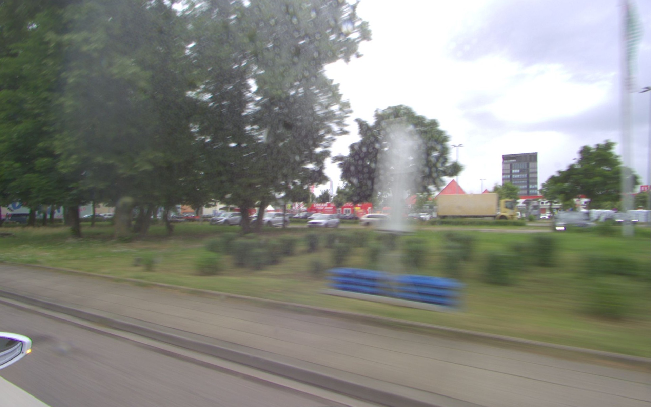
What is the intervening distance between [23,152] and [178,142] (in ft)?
25.8

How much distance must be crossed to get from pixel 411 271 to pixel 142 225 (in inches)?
699

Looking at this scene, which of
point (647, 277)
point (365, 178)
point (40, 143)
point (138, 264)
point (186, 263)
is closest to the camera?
point (647, 277)

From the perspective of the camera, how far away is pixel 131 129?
50.4 ft

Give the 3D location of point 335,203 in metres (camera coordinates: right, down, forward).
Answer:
(1.85, -1.22, 65.44)

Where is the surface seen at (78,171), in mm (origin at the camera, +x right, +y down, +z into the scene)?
(-12144, -1819, 16333)

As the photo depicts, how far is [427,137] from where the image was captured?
2058 centimetres

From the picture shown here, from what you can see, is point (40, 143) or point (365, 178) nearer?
point (40, 143)

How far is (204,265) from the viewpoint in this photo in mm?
7716

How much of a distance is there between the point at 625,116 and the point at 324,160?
18569mm

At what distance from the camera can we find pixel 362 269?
29.1 feet

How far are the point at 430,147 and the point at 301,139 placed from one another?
8.11 meters

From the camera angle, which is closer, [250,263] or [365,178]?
[250,263]

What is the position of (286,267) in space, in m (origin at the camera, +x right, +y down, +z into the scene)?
(-1.11, 1.57, 9.38)

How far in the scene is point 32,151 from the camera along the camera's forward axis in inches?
742

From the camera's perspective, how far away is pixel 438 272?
813 cm

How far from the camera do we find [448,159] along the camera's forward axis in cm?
2216

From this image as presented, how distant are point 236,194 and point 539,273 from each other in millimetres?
15034

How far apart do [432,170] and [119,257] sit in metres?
19.1

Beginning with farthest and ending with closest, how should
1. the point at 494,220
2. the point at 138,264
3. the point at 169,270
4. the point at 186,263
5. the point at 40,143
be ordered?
1. the point at 494,220
2. the point at 40,143
3. the point at 186,263
4. the point at 138,264
5. the point at 169,270

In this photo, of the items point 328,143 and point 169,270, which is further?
point 328,143

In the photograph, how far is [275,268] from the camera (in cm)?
946

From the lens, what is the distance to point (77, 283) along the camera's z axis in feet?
22.6
